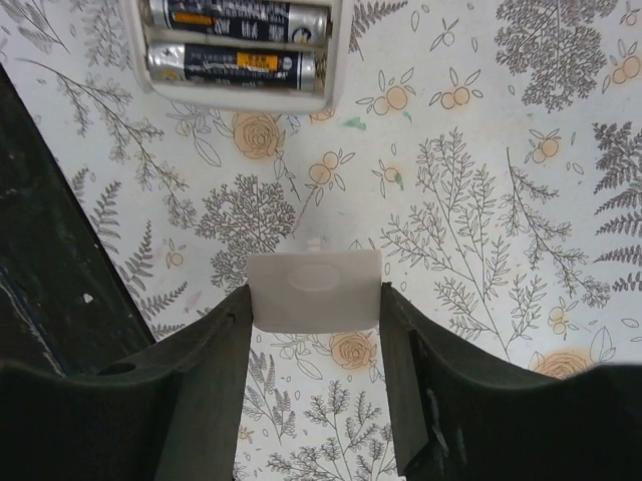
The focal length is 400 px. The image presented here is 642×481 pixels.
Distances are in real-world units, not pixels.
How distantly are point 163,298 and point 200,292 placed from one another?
24 mm

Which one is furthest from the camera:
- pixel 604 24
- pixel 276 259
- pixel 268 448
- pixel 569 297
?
pixel 268 448

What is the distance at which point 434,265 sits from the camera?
24.3 cm

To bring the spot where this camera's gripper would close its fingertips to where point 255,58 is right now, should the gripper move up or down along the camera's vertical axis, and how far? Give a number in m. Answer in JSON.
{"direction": "up", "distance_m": 0.064}

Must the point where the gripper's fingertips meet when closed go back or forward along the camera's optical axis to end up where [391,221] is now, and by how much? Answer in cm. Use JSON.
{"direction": "forward", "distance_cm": 8.8}

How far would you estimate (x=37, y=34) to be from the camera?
21.4 cm

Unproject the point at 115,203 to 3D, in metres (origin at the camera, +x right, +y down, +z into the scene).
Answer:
(-0.123, -0.025, 0.234)

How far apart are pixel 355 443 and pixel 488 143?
214 mm

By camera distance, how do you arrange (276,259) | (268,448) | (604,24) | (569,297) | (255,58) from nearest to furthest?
(255,58) → (276,259) → (604,24) → (569,297) → (268,448)

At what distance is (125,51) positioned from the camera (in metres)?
0.22

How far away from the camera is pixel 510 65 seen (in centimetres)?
21.8

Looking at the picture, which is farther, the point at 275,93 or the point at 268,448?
the point at 268,448

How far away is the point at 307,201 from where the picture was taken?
23.4cm

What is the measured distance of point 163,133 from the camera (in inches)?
8.88

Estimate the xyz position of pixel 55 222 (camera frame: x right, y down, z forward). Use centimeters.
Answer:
(-16.3, -1.3, 23.9)

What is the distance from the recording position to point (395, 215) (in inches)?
9.31

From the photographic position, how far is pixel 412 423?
0.09 meters

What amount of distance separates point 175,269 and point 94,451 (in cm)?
20.5

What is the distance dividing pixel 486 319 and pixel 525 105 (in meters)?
0.13

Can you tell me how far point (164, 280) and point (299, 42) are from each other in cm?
19.1

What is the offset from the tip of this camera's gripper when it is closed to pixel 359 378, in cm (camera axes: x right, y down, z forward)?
(2.7, 6.9, 11.1)

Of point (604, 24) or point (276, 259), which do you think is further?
point (604, 24)

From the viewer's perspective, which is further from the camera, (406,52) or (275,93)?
(406,52)

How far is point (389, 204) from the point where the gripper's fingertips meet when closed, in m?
0.10

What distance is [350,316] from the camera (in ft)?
0.51

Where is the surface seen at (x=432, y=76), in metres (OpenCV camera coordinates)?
(0.062, -0.094, 0.219)
